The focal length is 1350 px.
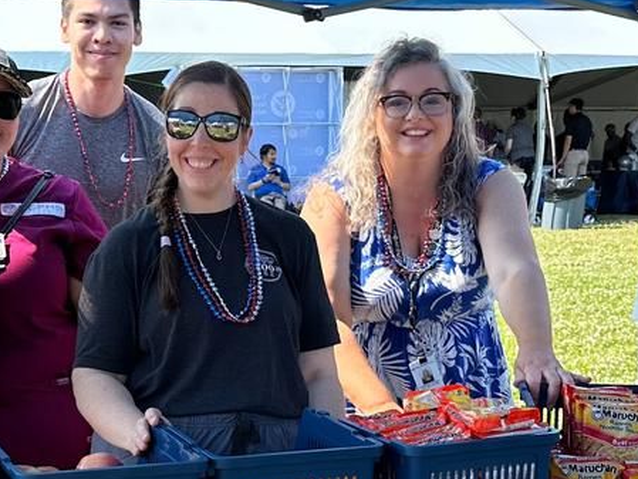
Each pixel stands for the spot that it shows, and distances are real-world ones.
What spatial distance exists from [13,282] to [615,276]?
9869 millimetres

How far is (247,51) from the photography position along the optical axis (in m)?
14.2

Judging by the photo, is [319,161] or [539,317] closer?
[539,317]

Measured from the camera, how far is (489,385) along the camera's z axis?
329cm

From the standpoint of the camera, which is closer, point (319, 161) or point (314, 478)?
point (314, 478)

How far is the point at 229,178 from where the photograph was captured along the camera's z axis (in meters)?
2.58

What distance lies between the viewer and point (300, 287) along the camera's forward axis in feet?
8.59

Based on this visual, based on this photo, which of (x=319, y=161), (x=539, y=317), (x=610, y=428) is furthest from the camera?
(x=319, y=161)

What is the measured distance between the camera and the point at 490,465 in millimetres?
2213

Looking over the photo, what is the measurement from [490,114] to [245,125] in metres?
21.7

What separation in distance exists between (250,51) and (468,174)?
11.2 metres

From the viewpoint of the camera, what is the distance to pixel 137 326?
2470 millimetres

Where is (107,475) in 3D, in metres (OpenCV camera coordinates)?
(-0.31, 0.34, 1.97)

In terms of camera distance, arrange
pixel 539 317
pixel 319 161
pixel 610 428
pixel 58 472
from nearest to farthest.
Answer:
pixel 58 472, pixel 610 428, pixel 539 317, pixel 319 161

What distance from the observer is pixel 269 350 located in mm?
2494

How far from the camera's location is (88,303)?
2.47 meters

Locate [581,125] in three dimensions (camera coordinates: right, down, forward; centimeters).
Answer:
(377, -163, 1921)

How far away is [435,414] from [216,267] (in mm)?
492

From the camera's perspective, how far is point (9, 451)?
121 inches

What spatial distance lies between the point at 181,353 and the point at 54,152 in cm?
154

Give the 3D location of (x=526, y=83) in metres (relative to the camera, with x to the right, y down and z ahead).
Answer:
(3.80, -2.86, 24.51)

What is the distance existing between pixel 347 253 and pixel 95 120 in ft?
3.40

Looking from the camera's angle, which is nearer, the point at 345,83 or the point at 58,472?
the point at 58,472
